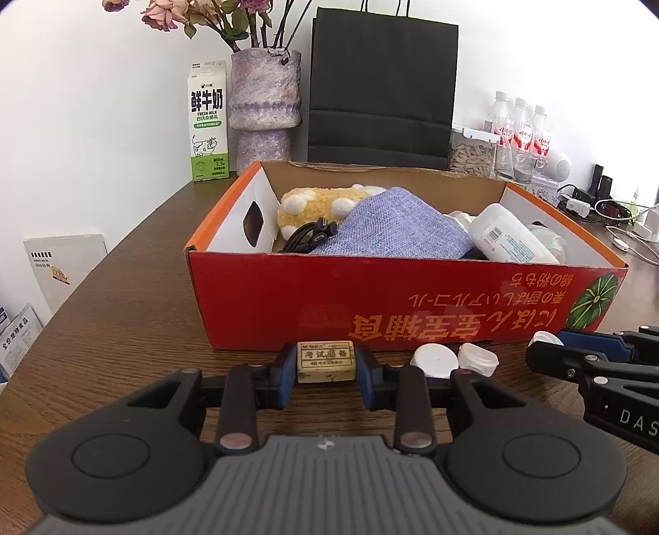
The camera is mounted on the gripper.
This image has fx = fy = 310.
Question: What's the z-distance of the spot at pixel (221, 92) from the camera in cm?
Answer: 45.9 cm

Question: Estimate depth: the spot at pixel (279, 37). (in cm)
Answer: 39.2 cm

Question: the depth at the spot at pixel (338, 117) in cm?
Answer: 47.4 cm

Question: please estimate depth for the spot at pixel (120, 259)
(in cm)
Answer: 28.0 cm

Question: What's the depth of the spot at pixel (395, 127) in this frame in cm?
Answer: 48.3 cm

